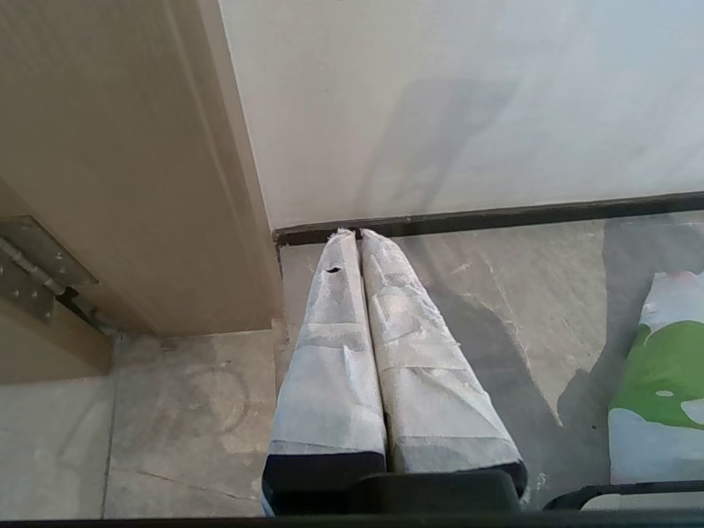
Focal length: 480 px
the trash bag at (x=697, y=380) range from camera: 59.0 centimetres.
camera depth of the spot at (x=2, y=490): 62.1 centimetres.
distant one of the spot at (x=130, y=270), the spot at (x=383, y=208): The spot at (x=383, y=208).
